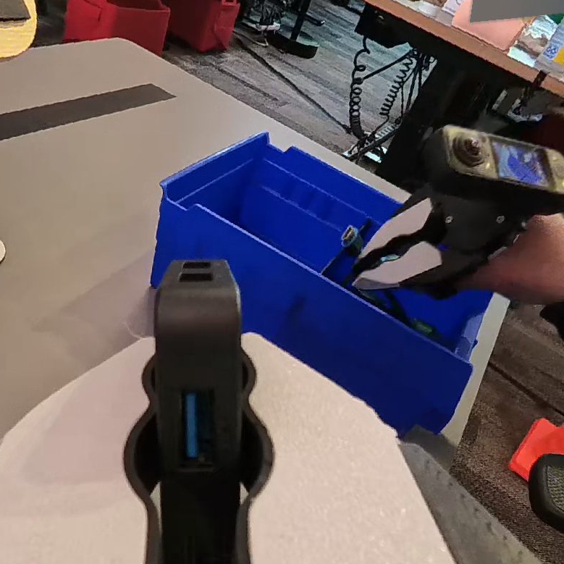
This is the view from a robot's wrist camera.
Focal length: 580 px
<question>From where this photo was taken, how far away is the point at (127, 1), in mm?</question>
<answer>3159mm</answer>
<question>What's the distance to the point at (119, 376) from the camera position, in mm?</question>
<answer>105mm</answer>
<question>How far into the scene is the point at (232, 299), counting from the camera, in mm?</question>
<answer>88mm</answer>
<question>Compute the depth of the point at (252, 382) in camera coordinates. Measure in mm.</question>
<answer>108mm</answer>
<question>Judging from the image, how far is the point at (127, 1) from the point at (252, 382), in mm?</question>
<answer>3444mm</answer>
